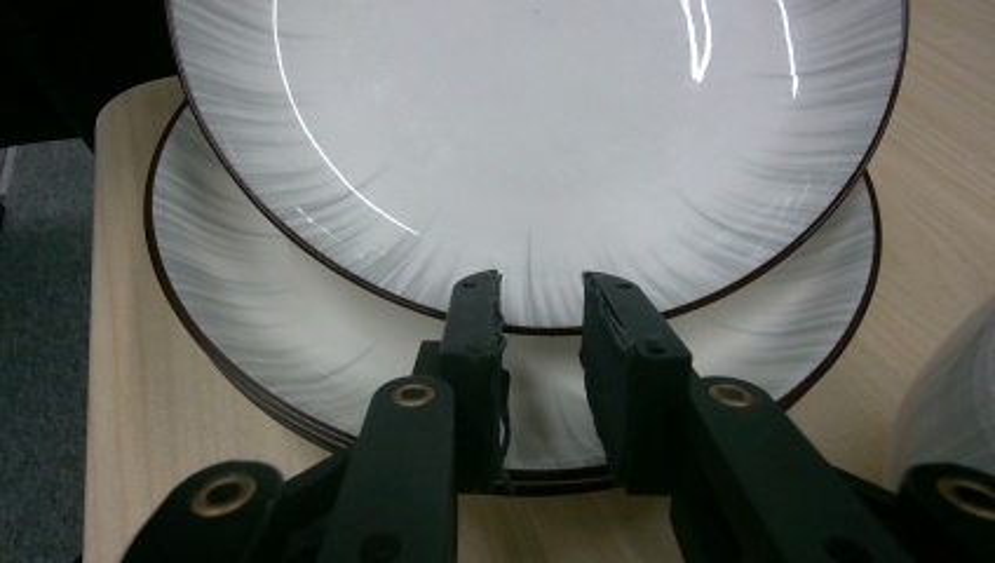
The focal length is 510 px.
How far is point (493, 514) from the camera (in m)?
0.115
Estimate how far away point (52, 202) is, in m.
1.015
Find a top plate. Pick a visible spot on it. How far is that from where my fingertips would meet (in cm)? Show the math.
Where the fingertips would meet: at (536, 310), depth ≈ 11.2 cm
Top plate: at (540, 141), depth ≈ 14.6 cm
Forward = object depth - fingertip depth = 14.6 - 11.2 = 3.4 cm
Right of the fingertips ≈ 0.4 cm
Down from the fingertips ≈ -4.6 cm
Straight-line distance = sqrt(forward^2 + right^2 + down^2) = sqrt(3.4^2 + 0.4^2 + (-4.6)^2) = 5.7 cm
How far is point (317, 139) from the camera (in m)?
0.132
